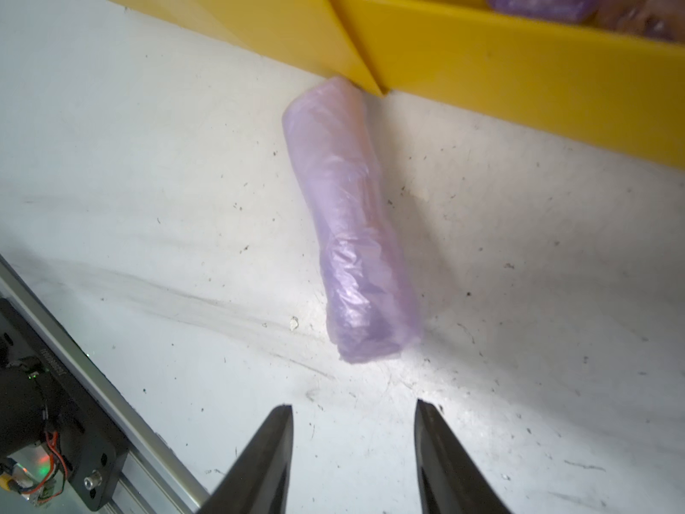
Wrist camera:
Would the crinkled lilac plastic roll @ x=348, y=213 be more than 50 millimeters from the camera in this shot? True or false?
True
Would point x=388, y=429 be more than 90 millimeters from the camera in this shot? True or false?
True
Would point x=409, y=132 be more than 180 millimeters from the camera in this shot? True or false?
False
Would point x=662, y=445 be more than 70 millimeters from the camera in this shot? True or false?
True
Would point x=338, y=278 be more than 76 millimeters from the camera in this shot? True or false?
True
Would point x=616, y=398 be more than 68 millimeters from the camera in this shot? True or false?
True
